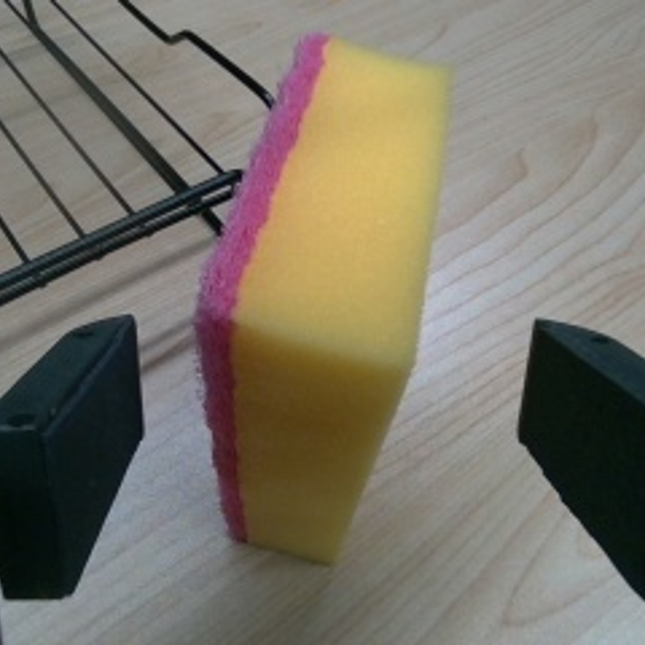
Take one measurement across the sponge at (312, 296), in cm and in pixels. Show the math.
True span: about 2.9 cm
Endpoints: (204, 267), (419, 326)
Span in pixels = sqrt((419 - 204)^2 + (326 - 267)^2) = 223 px
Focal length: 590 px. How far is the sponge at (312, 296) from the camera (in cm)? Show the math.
Depth = focal length * true span / span in pixels = 590 * 2.9 / 223 = 7.7 cm
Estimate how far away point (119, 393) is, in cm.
9.1
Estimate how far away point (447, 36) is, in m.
0.319
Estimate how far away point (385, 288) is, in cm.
7.6
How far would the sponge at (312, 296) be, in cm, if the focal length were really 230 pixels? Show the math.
Depth = focal length * true span / span in pixels = 230 * 2.9 / 223 = 3.0 cm
